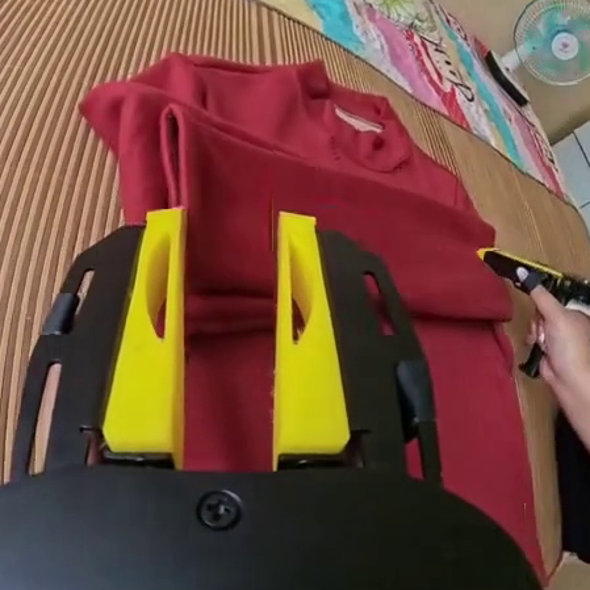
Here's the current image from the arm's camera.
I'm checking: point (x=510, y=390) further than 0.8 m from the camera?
no
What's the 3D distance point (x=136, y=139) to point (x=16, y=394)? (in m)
0.18 m
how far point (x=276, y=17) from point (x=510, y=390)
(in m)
0.61 m
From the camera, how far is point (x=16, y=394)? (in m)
0.17 m
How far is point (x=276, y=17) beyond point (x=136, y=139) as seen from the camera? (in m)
0.22 m
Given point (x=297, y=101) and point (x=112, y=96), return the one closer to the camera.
point (x=112, y=96)
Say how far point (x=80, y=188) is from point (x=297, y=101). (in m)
0.25 m
